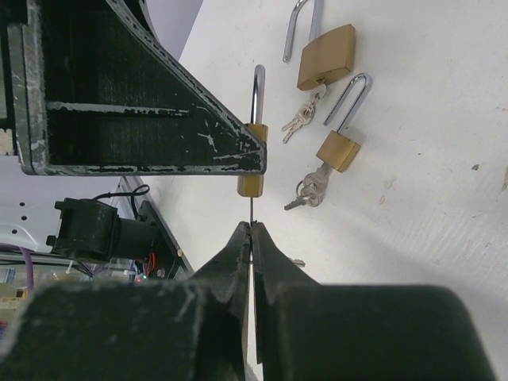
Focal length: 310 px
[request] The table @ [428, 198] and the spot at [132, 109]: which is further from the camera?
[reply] the table @ [428, 198]
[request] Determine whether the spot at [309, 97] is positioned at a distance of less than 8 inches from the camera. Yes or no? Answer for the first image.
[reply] no
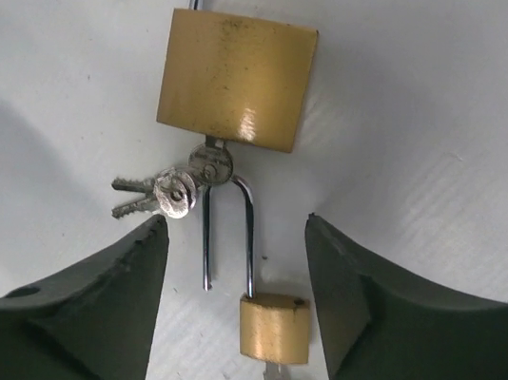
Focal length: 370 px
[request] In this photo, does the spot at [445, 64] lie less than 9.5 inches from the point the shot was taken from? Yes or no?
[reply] yes
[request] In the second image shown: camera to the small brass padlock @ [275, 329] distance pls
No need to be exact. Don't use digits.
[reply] six inches
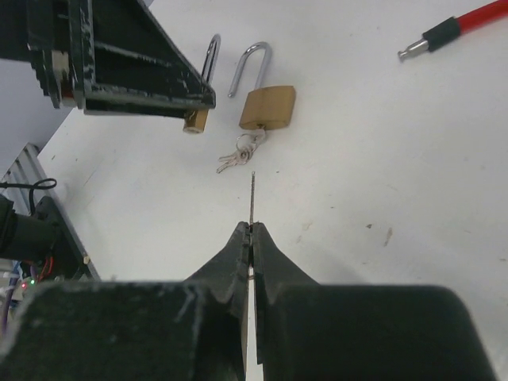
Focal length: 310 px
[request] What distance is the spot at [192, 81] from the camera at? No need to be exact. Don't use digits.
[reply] eight inches
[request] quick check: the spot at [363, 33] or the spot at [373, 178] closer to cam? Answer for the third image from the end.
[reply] the spot at [373, 178]
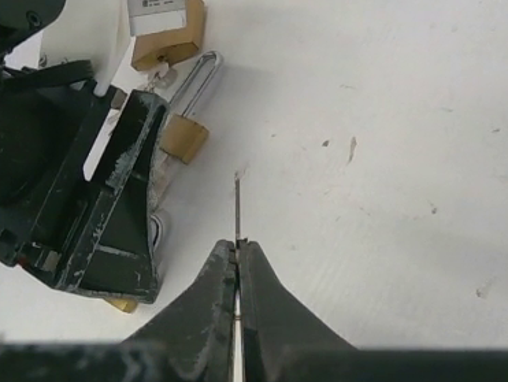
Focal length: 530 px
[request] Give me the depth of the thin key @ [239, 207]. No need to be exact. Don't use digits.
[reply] twelve inches
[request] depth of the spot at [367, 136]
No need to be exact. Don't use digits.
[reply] eleven inches
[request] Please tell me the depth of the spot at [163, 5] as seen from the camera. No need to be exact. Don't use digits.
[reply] ten inches
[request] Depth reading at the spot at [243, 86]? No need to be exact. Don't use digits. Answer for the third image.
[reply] fifteen inches
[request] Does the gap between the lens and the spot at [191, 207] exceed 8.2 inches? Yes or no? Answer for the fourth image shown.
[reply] yes
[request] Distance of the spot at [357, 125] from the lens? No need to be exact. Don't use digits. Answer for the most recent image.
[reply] eleven inches
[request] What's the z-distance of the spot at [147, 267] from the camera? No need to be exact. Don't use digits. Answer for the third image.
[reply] fourteen inches
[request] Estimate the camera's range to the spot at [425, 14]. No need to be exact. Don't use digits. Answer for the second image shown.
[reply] five inches
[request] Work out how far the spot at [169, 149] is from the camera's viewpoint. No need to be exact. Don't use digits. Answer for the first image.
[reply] five inches
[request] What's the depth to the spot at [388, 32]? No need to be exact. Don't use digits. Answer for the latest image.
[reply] twelve inches
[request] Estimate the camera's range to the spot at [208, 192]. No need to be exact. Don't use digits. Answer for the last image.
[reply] thirteen inches
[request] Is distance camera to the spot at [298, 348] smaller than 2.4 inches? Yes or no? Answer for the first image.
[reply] yes
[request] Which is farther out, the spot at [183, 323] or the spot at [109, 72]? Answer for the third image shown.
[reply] the spot at [109, 72]
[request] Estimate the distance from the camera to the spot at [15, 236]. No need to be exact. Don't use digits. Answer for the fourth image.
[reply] nine inches
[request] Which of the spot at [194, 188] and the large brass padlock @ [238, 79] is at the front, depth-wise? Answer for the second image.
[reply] the large brass padlock @ [238, 79]
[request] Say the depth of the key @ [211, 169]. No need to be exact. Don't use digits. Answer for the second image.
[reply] six inches
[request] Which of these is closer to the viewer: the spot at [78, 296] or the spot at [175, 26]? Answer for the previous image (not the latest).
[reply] the spot at [78, 296]
